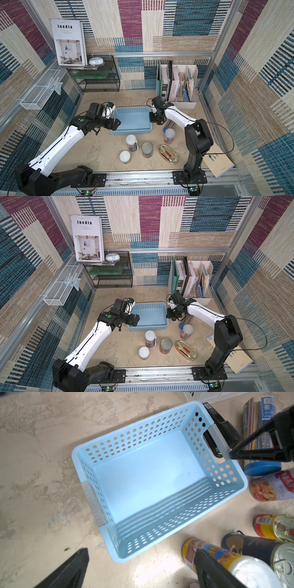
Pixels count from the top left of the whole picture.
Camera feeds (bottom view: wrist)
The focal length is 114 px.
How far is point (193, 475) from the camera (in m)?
0.31
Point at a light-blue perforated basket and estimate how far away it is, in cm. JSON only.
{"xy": [143, 476], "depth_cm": 29.4}
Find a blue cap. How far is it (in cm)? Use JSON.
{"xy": [261, 467], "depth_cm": 27.8}
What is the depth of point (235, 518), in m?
0.30
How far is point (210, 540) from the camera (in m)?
0.28
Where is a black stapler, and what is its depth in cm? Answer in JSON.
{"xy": [228, 429], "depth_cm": 28.4}
